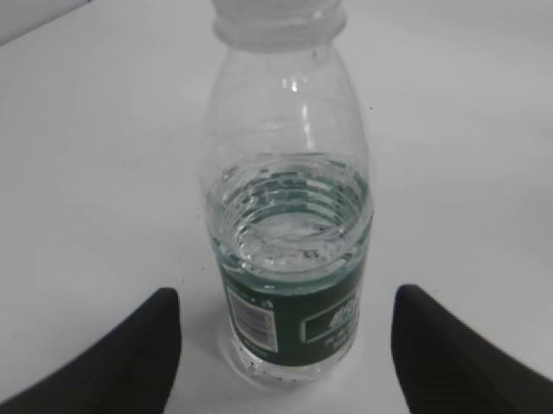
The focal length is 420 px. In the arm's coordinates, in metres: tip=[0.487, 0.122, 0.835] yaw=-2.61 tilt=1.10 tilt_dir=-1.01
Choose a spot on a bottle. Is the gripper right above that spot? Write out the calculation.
Bottle: pixel (302, 260)
Where the gripper would land: (296, 412)
Offset right in the image ≈ 0.006 m
Offset up in the image ≈ 0.023 m
Image right, in the arm's axes = (cos(yaw), sin(yaw)) = (cos(-2.61), sin(-2.61)) = (-0.862, -0.507)
Image up, in the arm's axes = (-sin(yaw), cos(yaw)) = (0.507, -0.862)
Move = offset right · image right + offset up · image up = 0.006 · (-0.862, -0.507) + 0.023 · (0.507, -0.862) = (0.006, -0.023) m
Goal = tip + move = (0.487, 0.122) + (0.006, -0.023) = (0.493, 0.099) m
Distance to move = √(0.006² + (-0.023)²) = 0.024 m
Lined up (within 0.02 m)? 0.024 ≥ 0.02, so no
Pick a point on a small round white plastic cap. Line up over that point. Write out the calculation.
Small round white plastic cap: pixel (251, 25)
Where the gripper would land: (296, 412)
Offset right in the image ≈ -0.039 m
Offset up in the image ≈ 0.389 m
Image right, in the arm's axes = (cos(yaw), sin(yaw)) = (cos(-2.61), sin(-2.61)) = (-0.862, -0.507)
Image up, in the arm's axes = (-sin(yaw), cos(yaw)) = (0.507, -0.862)
Move = offset right · image right + offset up · image up = -0.039 · (-0.862, -0.507) + 0.389 · (0.507, -0.862) = (0.231, -0.316) m
Goal = tip + move = (0.487, 0.122) + (0.231, -0.316) = (0.718, -0.194) m
Distance to move = √(0.231² + (-0.316)²) = 0.391 m
Lined up before the move (within 0.02 m)? 0.391 ≥ 0.02, so no
